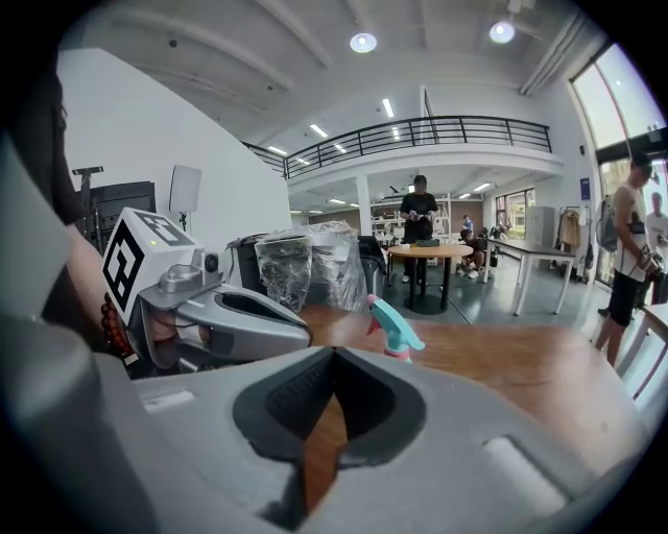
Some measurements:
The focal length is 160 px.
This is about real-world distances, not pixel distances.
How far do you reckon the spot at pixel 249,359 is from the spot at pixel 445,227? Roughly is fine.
roughly 4.3 metres
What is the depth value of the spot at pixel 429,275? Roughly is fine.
The camera is 2.6 metres from the spot at pixel 429,275.
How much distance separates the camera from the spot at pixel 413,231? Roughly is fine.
Roughly 2.0 metres from the viewpoint.
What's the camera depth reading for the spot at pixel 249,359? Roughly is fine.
It's about 0.1 metres away.
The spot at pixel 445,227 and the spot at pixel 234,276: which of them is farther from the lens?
The spot at pixel 445,227, I'd say.
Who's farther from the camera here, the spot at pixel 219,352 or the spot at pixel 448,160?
The spot at pixel 448,160 sits farther back.
